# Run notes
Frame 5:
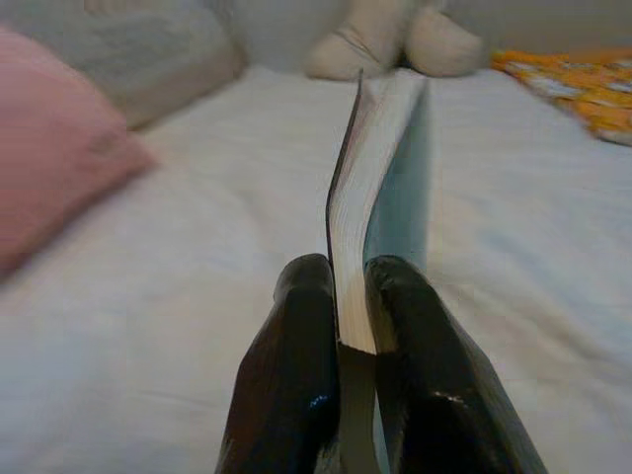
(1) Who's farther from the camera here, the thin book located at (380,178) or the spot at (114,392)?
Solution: the spot at (114,392)
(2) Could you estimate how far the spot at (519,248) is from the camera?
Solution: 0.382 metres
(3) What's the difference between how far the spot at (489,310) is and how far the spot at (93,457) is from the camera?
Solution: 0.048 metres
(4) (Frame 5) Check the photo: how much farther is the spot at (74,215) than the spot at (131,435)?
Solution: 0.190 metres
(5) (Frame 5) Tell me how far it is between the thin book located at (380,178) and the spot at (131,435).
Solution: 0.254 metres
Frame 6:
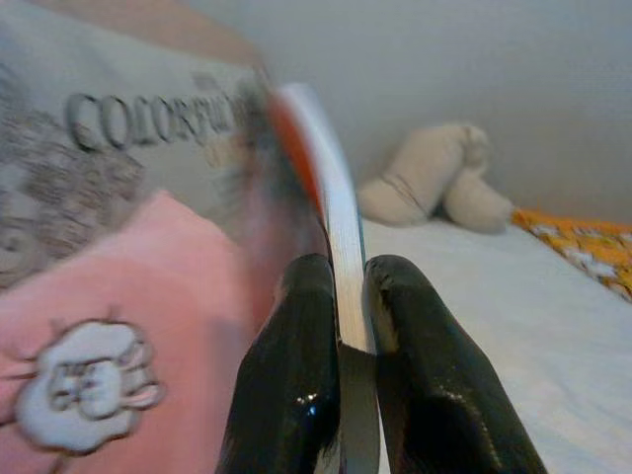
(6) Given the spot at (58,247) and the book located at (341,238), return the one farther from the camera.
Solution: the spot at (58,247)
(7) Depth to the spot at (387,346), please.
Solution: 0.070 metres
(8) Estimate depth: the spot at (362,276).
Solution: 0.091 metres
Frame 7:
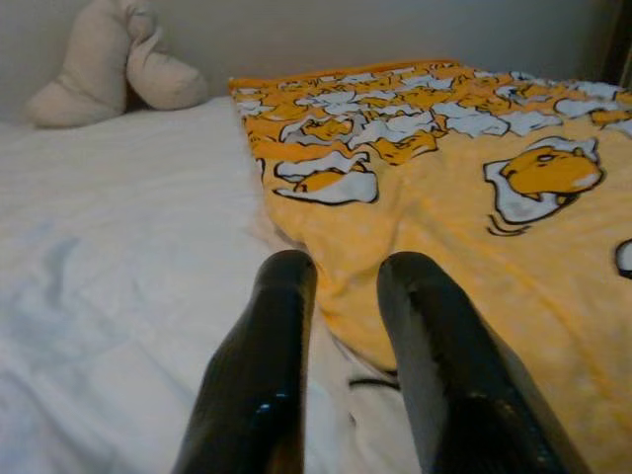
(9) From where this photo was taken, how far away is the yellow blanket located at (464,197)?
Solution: 0.447 metres
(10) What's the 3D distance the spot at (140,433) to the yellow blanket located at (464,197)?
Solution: 0.376 metres
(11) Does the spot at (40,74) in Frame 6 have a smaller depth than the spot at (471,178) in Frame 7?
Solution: yes
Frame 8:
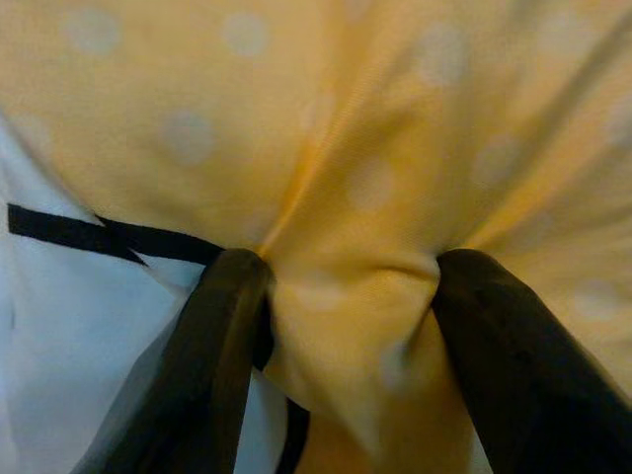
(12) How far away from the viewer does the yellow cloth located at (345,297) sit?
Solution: 0.091 metres
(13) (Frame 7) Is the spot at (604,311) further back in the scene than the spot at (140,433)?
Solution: yes
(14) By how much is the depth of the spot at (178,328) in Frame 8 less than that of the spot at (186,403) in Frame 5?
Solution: 0.204 metres
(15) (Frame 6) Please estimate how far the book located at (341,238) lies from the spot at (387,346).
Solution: 0.035 metres
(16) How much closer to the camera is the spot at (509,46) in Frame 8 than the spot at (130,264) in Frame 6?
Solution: 0.246 metres
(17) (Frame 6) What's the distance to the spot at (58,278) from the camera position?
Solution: 0.288 metres
